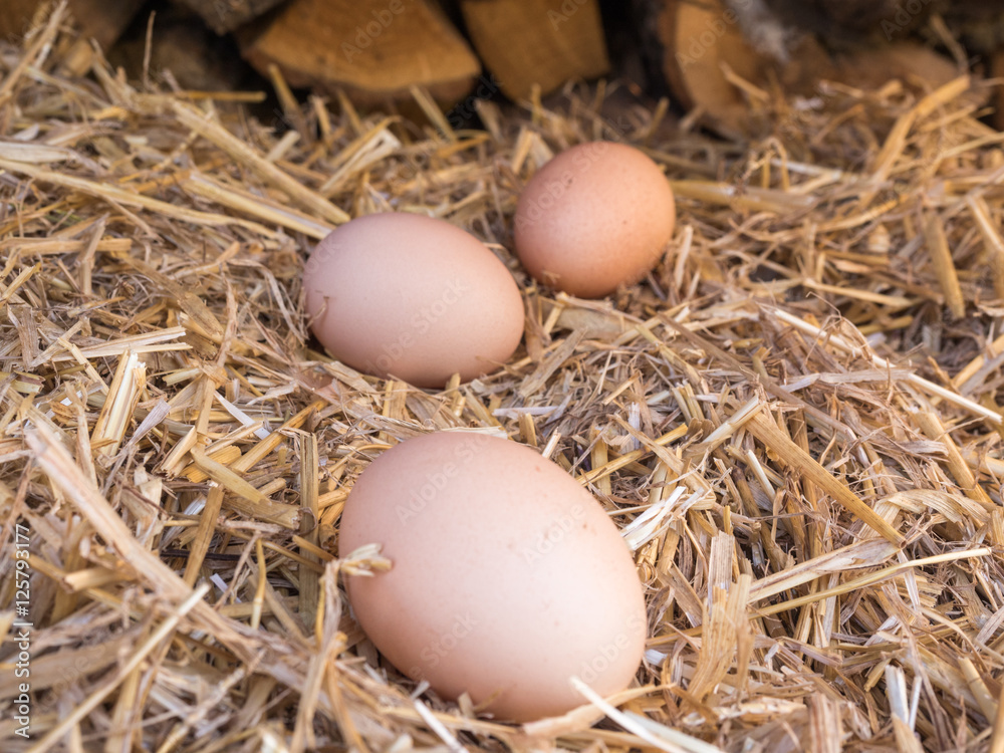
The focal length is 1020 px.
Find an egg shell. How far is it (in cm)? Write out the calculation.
Position in the image: (492, 576)
Opposite edges: (365, 471), (628, 682)
Span in pixels = √((628 - 365)² + (682 - 471)²) = 337 px
True span ≈ 5.5 cm
Distance from the camera = focal length · true span / span in pixels = 1020 · 5.5 / 337 = 16.6 cm
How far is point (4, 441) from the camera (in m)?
0.18
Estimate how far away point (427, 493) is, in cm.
17.1
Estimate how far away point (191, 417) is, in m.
0.20
